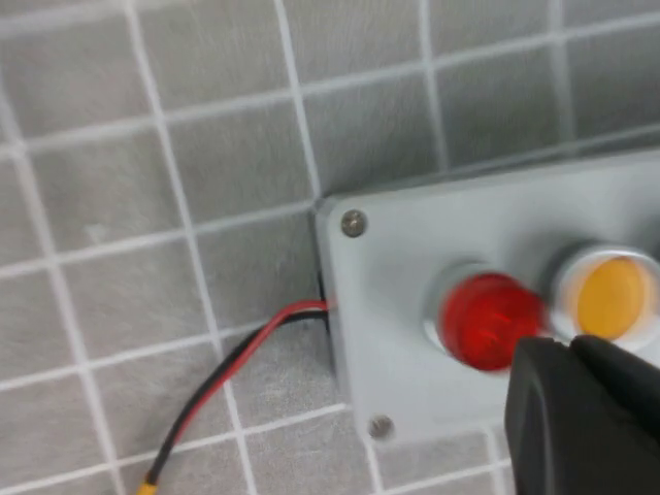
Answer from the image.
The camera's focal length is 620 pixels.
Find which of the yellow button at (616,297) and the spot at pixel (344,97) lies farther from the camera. the spot at pixel (344,97)
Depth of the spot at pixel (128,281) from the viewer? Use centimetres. 22.9 centimetres
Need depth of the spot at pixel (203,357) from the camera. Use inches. 9.3 inches
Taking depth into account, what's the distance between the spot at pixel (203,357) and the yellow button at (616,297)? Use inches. 5.6 inches
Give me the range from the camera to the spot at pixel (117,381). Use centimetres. 23.3 centimetres
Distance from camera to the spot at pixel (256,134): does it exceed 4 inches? yes
